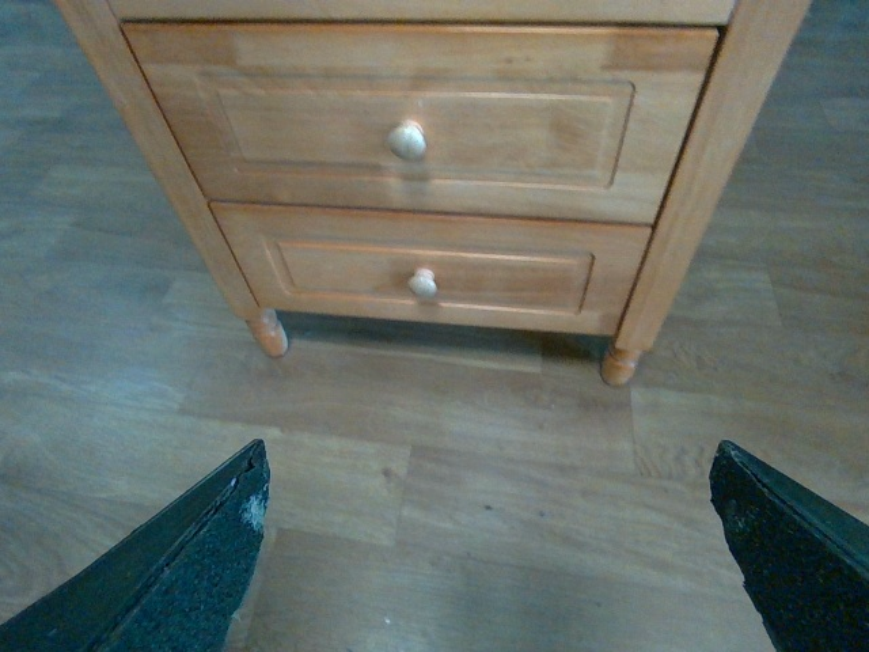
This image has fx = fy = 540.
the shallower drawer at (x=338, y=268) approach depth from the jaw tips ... 39.9 cm
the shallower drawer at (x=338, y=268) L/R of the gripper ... left
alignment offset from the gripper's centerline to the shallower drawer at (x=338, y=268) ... 10.1 cm to the left, then 13.5 cm down
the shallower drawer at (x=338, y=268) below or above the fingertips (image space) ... above
